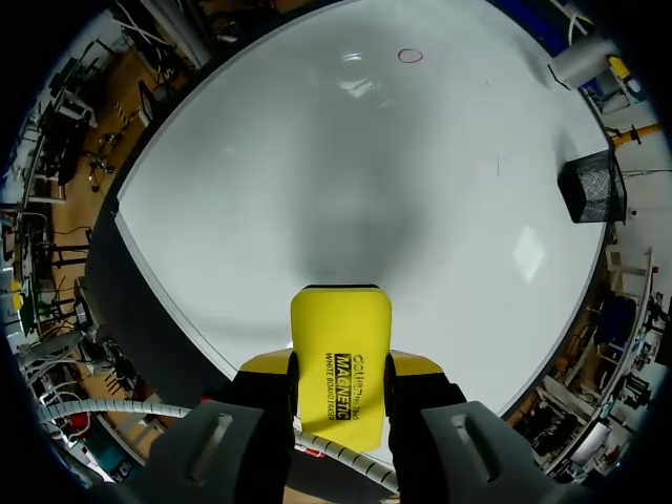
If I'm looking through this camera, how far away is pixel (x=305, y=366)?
0.094 m
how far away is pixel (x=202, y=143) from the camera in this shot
0.167 m
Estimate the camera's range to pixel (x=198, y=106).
0.164 m
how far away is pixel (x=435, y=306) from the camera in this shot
0.179 m
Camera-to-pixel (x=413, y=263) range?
0.177 m
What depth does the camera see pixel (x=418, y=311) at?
0.179 m
